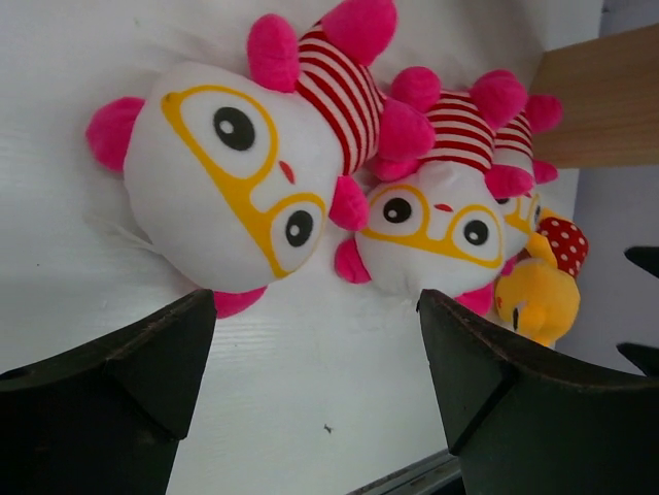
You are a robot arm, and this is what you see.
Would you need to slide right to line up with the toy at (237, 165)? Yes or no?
no
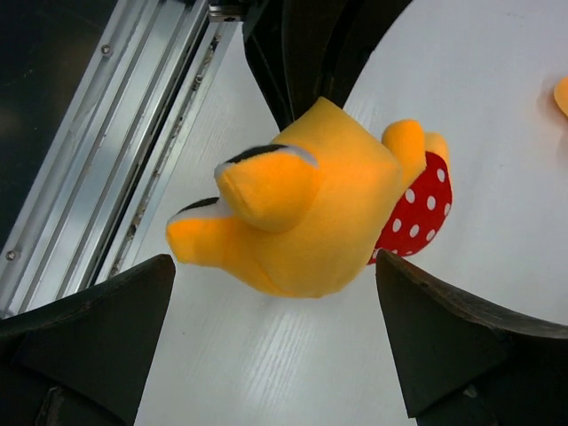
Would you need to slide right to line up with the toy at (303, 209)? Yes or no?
yes
